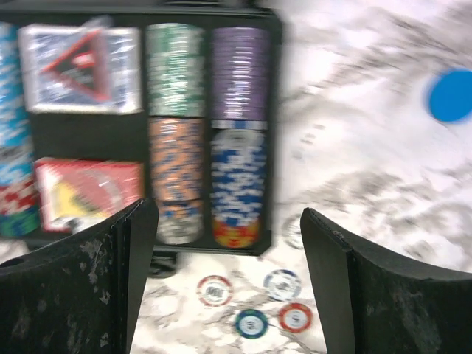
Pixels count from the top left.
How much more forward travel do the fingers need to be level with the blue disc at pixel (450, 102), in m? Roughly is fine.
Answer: 0.15 meters forward.
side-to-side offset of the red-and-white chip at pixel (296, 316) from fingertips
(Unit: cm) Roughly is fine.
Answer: Looks like 7 centimeters to the right.
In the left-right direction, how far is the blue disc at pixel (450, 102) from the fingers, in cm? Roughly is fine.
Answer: 21 centimeters to the right, roughly.
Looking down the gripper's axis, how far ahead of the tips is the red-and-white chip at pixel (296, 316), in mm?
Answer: Still 13 millimeters.
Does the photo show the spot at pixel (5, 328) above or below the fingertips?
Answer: In the photo, the spot at pixel (5, 328) is below the fingertips.
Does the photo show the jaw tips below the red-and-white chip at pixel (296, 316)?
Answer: No.
